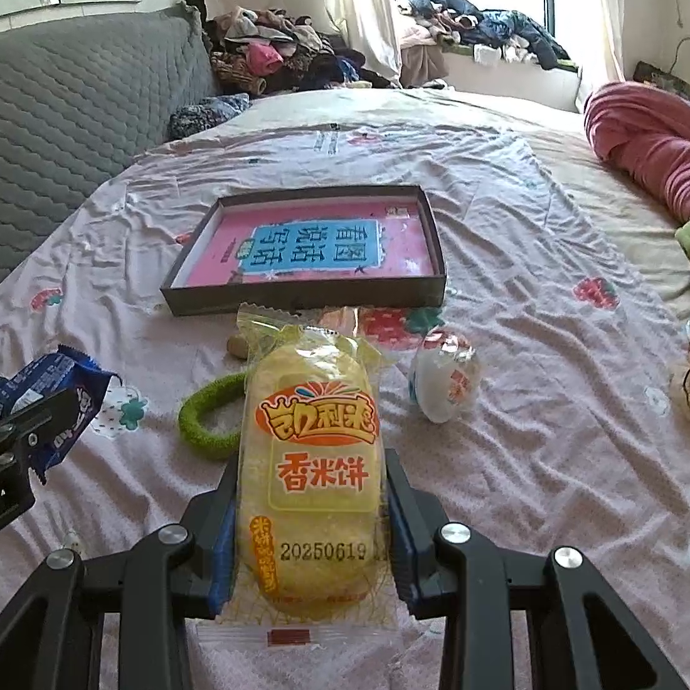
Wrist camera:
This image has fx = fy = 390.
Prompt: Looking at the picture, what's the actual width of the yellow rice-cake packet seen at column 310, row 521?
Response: 3.8 cm.

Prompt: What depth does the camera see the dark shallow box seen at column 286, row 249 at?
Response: 46.0 cm.

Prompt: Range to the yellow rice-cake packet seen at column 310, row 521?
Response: 8.6 cm.

